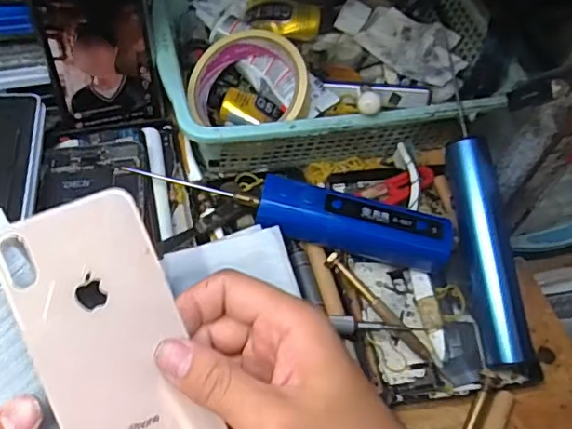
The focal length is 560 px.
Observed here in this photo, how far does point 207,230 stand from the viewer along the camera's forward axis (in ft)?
1.257

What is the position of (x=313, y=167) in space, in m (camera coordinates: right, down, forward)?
(0.022, -0.037, 0.456)

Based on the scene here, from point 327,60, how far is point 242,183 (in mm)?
145

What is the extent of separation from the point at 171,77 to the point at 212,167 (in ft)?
0.244

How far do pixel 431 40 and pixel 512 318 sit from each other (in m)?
0.241

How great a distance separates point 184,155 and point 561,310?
0.366m

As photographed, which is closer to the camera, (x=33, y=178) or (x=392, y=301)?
(x=33, y=178)

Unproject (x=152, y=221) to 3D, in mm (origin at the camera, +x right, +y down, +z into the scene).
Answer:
(-92, 4, 384)

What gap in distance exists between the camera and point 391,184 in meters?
0.443

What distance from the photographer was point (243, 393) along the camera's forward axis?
23.8 cm

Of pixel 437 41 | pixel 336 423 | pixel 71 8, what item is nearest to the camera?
pixel 336 423

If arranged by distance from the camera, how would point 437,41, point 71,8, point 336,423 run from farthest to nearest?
1. point 437,41
2. point 71,8
3. point 336,423

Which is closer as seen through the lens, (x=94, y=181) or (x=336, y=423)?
(x=336, y=423)

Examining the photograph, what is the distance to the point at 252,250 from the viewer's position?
36.1 cm

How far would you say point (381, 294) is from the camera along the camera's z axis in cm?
40.4

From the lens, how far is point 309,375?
0.247 m

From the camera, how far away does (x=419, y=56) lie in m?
0.485

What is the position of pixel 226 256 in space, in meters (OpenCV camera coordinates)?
(-0.038, 0.027, 0.357)

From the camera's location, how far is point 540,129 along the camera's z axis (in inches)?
13.98

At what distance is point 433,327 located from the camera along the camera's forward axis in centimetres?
38.2

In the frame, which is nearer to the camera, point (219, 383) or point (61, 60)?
point (219, 383)

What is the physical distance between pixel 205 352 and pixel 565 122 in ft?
0.794

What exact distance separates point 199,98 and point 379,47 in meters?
0.165
